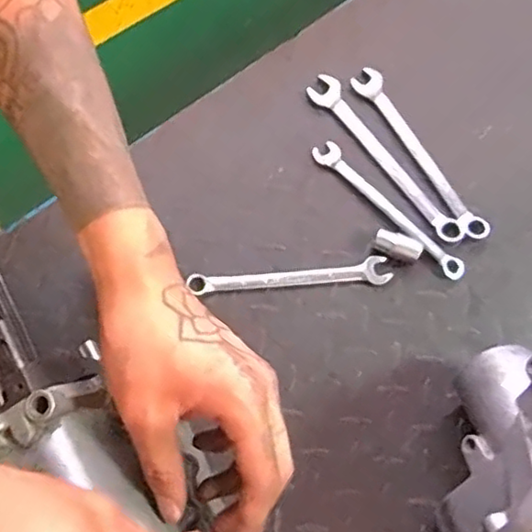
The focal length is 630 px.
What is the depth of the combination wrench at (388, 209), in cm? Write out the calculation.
Edge pixels: (317, 147), (463, 275)
Actual size across the line of sight ≈ 17.2 cm
Size in pixels = √((463 - 317)² + (275 - 147)²) = 194 px
Distance from the camera = focal length · actual size / size in pixels = 630 · 17.2 / 194 = 55.9 cm
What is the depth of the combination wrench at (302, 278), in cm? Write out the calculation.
Edge pixels: (187, 285), (392, 273)
Actual size across the line of sight ≈ 17.7 cm
Size in pixels = √((392 - 187)² + (285 - 273)²) = 205 px
Distance from the camera = focal length · actual size / size in pixels = 630 · 17.7 / 205 = 54.4 cm
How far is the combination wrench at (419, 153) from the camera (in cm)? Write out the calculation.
Edge pixels: (360, 73), (486, 236)
Actual size across the line of sight ≈ 18.8 cm
Size in pixels = √((486 - 360)² + (236 - 73)²) = 206 px
Distance from the camera = focal length · actual size / size in pixels = 630 · 18.8 / 206 = 57.5 cm
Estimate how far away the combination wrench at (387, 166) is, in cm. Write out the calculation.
Edge pixels: (318, 79), (465, 236)
Actual size across the line of sight ≈ 19.6 cm
Size in pixels = √((465 - 318)² + (236 - 79)²) = 215 px
Distance from the camera = focal length · actual size / size in pixels = 630 · 19.6 / 215 = 57.4 cm
